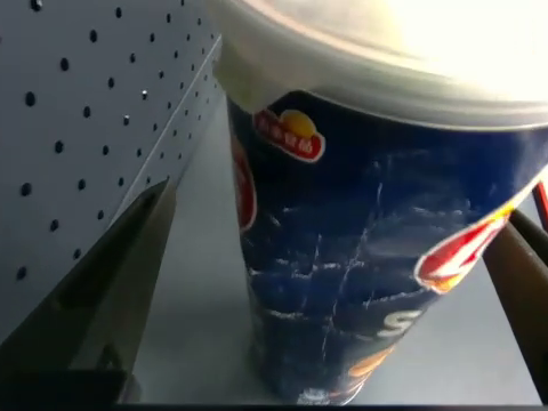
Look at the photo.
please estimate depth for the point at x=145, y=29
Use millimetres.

Maybe 252 millimetres.

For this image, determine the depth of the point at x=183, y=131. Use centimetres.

Maybe 32.3 centimetres.

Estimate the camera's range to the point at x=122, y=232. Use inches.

About 4.0 inches.

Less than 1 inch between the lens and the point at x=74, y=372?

No.

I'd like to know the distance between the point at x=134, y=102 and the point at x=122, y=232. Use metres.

About 0.172 metres.

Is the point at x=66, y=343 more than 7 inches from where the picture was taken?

No.

